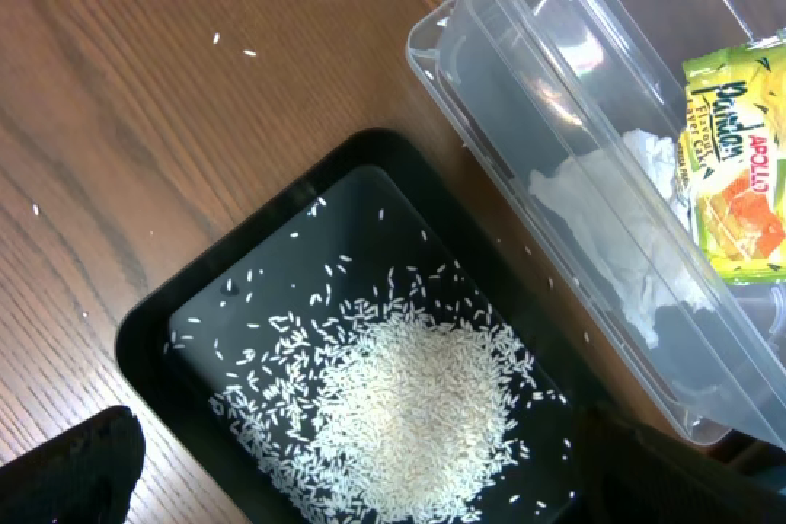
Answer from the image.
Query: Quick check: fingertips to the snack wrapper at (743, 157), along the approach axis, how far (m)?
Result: about 0.186 metres
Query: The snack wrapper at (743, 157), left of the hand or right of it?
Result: right
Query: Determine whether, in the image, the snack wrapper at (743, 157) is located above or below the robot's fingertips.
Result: above
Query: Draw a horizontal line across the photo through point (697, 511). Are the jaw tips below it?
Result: no
